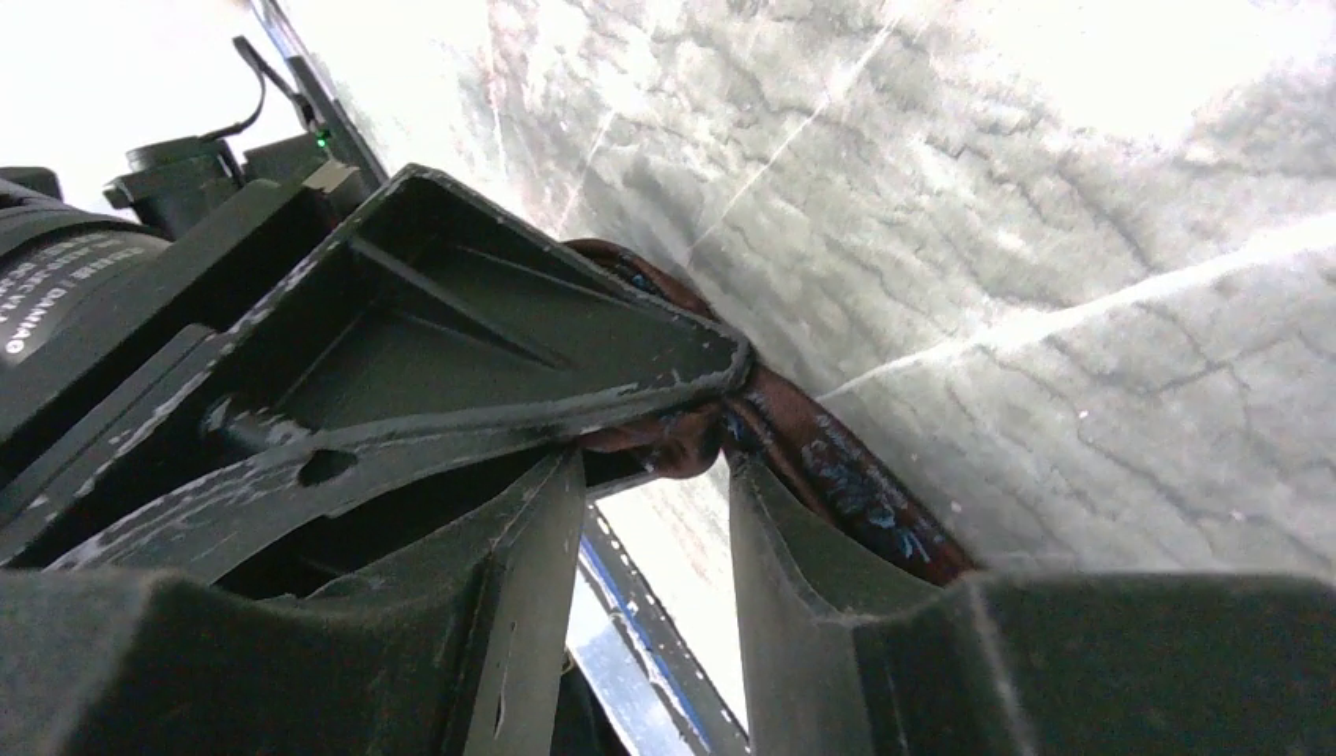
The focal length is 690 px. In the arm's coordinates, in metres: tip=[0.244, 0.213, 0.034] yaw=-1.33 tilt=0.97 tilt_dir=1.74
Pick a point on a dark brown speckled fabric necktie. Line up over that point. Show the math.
Dark brown speckled fabric necktie: pixel (768, 421)
Going straight down, the gripper lands at: (745, 411)
Offset right in the picture ≈ 0.014 m
Offset up in the picture ≈ 0.014 m
Picture right, in the arm's axes = (cos(yaw), sin(yaw)) = (cos(-1.33), sin(-1.33)) = (0.238, -0.971)
Picture up, in the arm's axes = (-sin(yaw), cos(yaw)) = (0.971, 0.238)
Move = offset right × picture right + offset up × picture up = 0.014 × (0.238, -0.971) + 0.014 × (0.971, 0.238) = (0.017, -0.010) m
Goal = tip + move = (0.244, 0.213) + (0.017, -0.010) = (0.261, 0.203) m
Distance to move = √(0.017² + (-0.010)²) = 0.01972 m
Lined up before the move (within 0.02 m)? 0.01972 < 0.02, so yes
